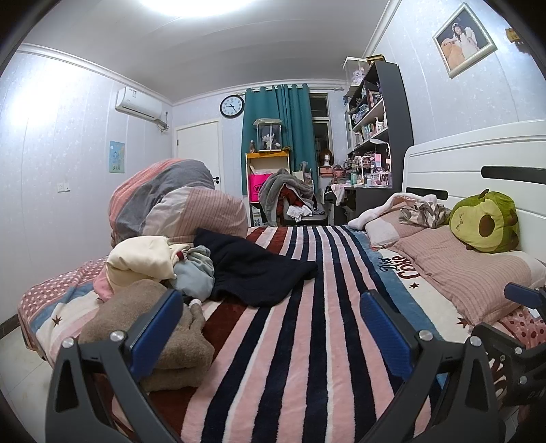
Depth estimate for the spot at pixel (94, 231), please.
5.6 ft
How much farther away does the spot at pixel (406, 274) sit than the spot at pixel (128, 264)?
0.5 ft
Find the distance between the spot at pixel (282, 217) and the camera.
7.3 ft
